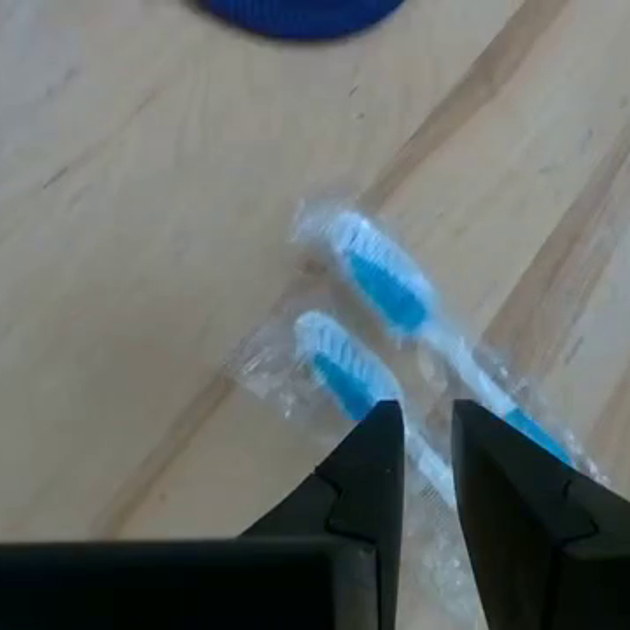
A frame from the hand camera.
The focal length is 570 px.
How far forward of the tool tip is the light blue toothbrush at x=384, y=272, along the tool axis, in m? 0.031
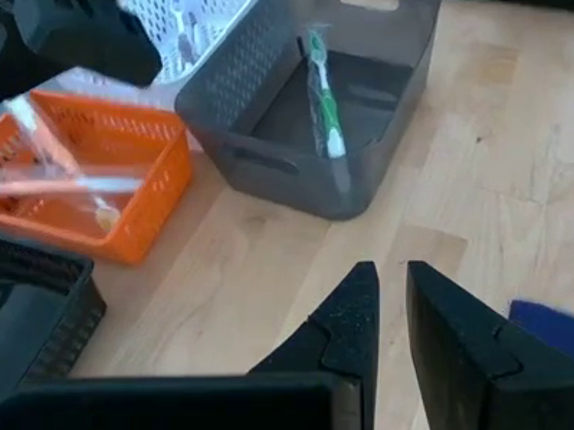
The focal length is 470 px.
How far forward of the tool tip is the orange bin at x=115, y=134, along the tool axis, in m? 0.267
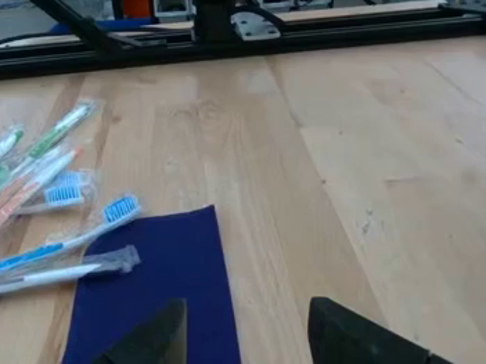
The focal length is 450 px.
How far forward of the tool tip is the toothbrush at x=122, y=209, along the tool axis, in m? 0.222
